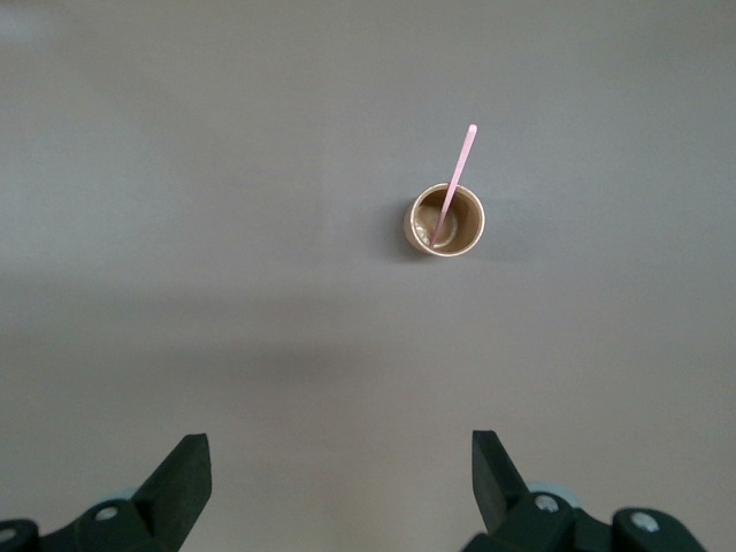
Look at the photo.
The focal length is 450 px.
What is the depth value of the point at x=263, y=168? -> 24.0 in
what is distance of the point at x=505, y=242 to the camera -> 24.0 in
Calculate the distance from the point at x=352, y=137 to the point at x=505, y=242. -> 9.9 in
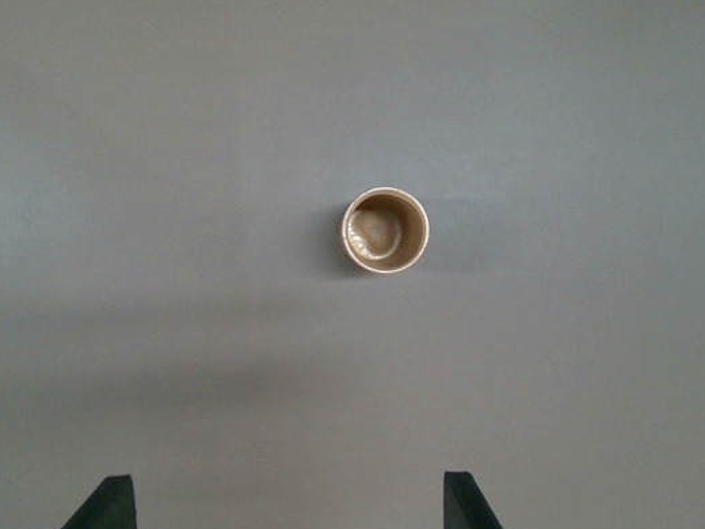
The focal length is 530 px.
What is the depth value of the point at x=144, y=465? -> 24.3 in
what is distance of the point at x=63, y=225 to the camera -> 23.7 in
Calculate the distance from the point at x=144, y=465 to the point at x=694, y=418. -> 26.5 in
